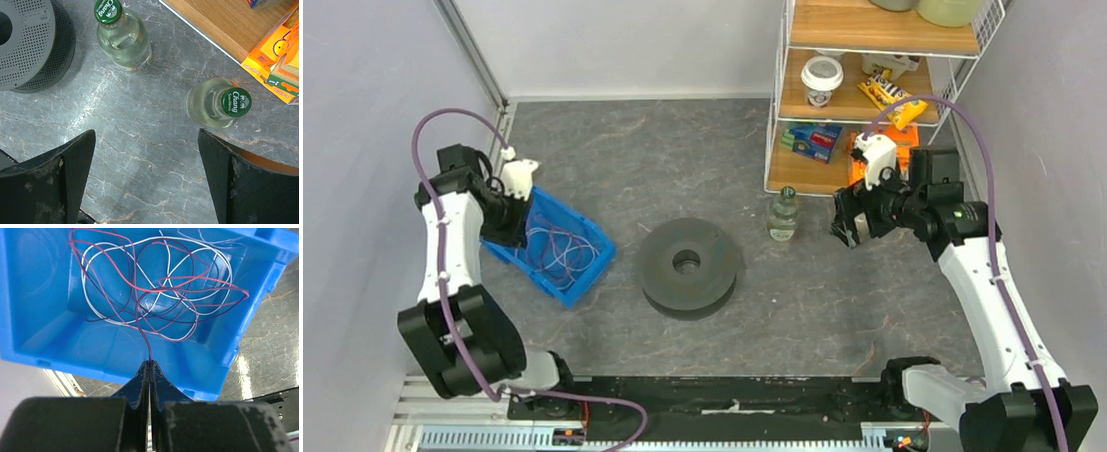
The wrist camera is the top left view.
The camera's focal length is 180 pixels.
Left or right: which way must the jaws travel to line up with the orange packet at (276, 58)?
right
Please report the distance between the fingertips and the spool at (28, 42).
26.3 cm
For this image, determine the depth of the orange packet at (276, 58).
26.5 cm
